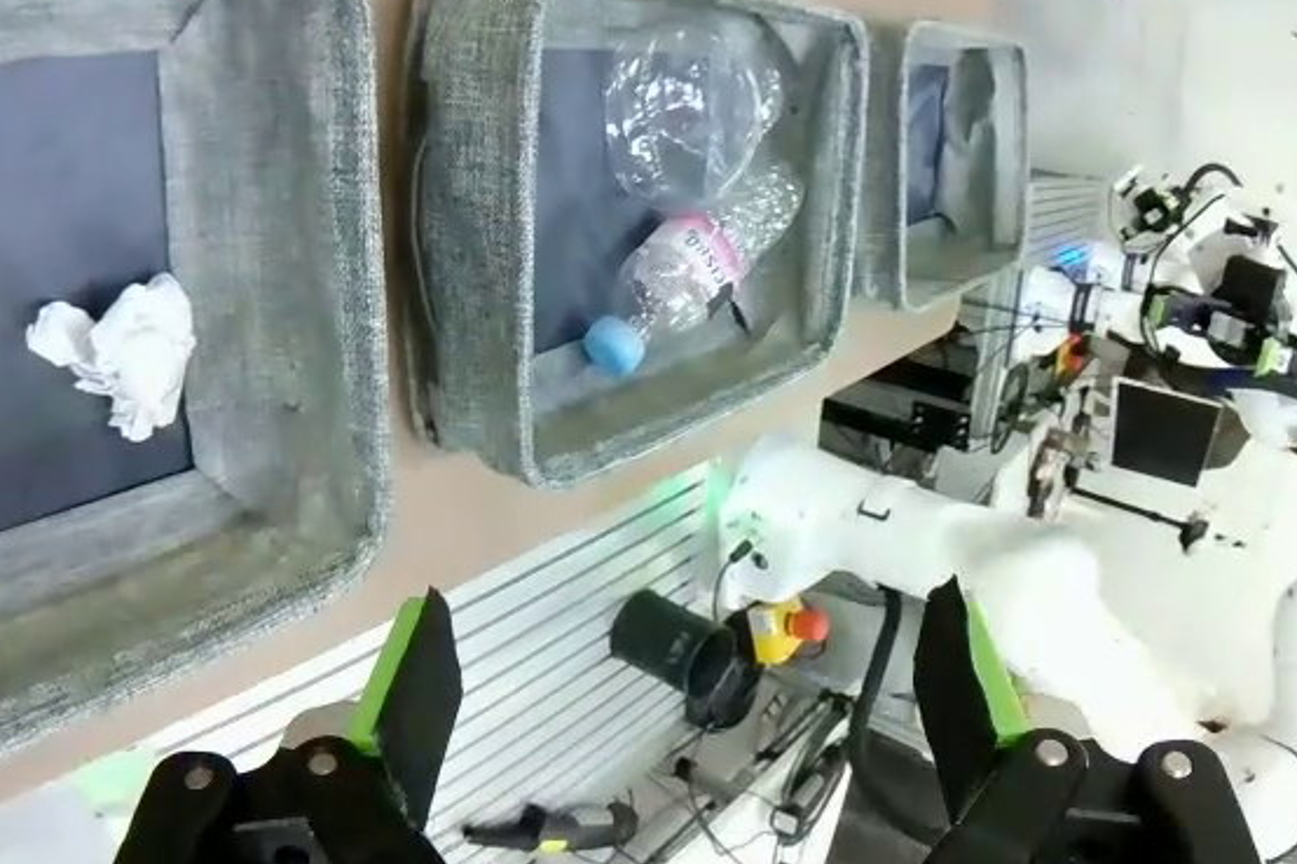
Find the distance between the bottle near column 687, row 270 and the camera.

~449 millimeters

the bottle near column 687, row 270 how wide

~52 millimeters

